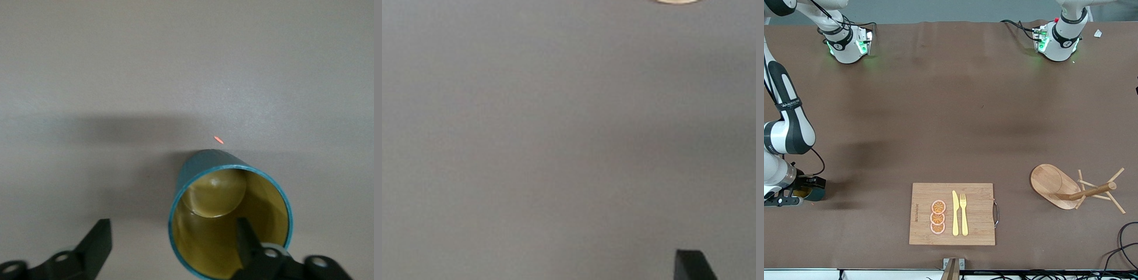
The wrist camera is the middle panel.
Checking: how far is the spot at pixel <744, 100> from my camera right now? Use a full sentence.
The spot at pixel <744, 100> has a depth from the camera of 62.8 cm.
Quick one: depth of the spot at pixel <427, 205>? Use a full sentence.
The depth at the spot at pixel <427, 205> is 66.2 cm.
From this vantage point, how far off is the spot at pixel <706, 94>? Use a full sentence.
The spot at pixel <706, 94> appears at a camera distance of 62.6 cm.
